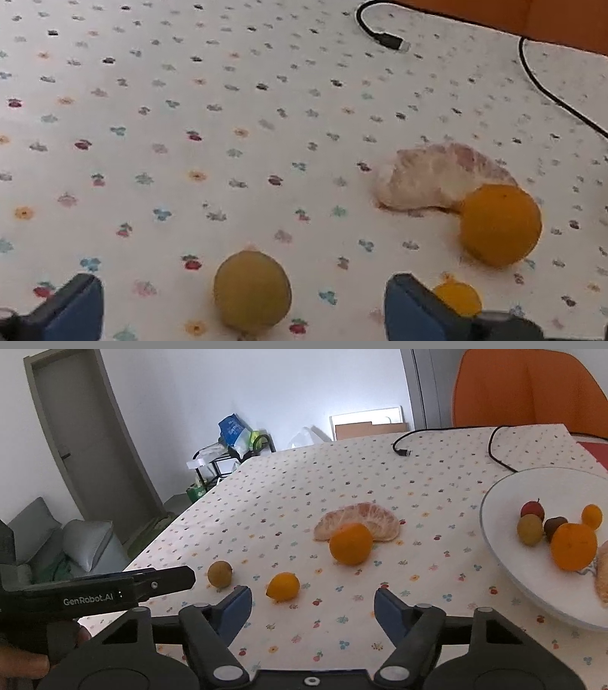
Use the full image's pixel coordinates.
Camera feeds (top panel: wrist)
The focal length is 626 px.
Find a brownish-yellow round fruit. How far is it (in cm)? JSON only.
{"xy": [252, 291], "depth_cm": 19.9}
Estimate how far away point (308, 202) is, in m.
0.279
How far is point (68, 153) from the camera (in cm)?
26.3
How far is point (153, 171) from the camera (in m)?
0.269
